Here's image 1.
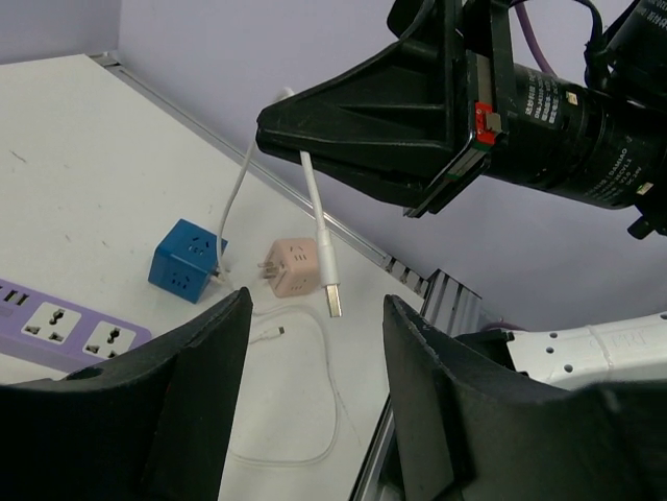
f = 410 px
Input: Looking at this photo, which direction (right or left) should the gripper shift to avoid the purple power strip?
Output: right
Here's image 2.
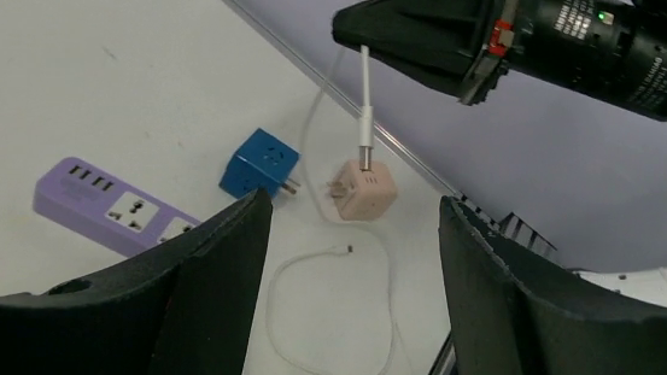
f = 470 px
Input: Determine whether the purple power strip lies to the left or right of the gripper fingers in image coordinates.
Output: left
